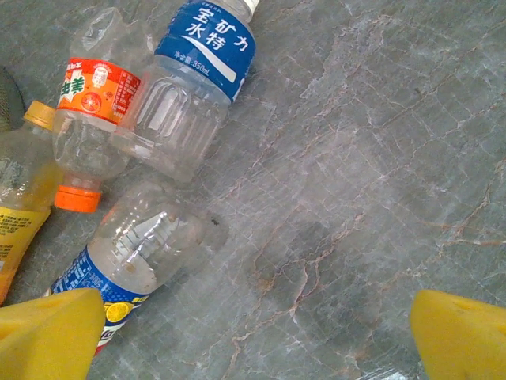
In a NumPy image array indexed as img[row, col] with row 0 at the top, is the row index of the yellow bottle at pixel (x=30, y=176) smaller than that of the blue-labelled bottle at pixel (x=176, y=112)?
no
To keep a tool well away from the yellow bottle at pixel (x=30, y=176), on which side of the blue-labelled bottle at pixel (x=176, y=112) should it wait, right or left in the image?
right
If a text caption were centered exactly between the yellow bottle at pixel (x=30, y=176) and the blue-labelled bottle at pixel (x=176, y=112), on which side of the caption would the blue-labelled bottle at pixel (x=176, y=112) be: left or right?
right
